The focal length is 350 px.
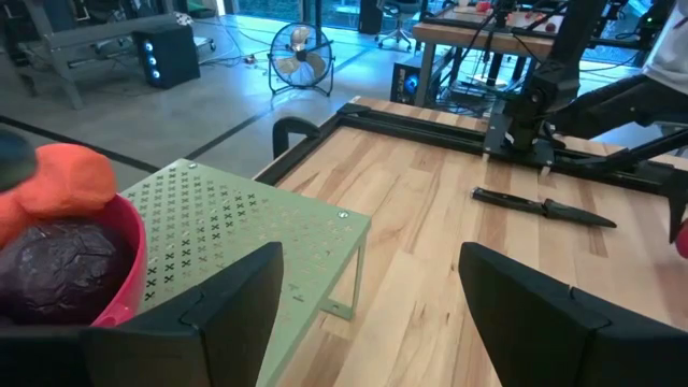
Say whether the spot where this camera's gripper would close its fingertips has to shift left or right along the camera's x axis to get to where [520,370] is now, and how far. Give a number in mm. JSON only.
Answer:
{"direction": "right", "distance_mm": 29}

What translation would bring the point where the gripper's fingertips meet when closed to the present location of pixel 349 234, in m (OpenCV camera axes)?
(-0.007, 0.012, 0.175)

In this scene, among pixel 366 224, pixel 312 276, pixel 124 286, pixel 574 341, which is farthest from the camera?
pixel 366 224

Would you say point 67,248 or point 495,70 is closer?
point 67,248

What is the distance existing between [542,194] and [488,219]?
0.138 meters

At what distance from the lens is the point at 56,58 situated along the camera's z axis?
298.1 centimetres

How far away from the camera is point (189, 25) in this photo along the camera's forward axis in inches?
141.59

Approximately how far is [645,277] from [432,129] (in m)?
0.446

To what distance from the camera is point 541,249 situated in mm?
475

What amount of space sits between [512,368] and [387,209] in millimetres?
462

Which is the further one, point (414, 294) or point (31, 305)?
point (414, 294)

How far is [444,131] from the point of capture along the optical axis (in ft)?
2.442

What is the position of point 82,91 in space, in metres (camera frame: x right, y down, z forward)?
(-2.586, -1.033, 3.369)

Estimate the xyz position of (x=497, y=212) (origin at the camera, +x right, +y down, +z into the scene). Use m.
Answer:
(0.235, 0.023, 0.541)

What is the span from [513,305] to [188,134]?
116.81 inches

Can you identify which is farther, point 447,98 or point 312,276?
point 447,98

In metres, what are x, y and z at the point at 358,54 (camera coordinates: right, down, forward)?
(0.157, -1.834, 4.450)

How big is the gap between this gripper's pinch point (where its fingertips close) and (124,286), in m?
0.114

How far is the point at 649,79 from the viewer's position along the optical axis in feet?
6.067

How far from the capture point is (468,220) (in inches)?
20.61

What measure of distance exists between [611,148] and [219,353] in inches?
34.47

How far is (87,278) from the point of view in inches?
6.27

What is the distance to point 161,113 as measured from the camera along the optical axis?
3.023 metres

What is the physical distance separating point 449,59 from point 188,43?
8.783 feet

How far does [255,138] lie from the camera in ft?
8.801

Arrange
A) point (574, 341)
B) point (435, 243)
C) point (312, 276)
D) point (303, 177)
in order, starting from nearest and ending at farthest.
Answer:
1. point (574, 341)
2. point (312, 276)
3. point (435, 243)
4. point (303, 177)

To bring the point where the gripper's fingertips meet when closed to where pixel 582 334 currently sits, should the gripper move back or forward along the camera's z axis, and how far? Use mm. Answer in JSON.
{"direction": "back", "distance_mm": 50}
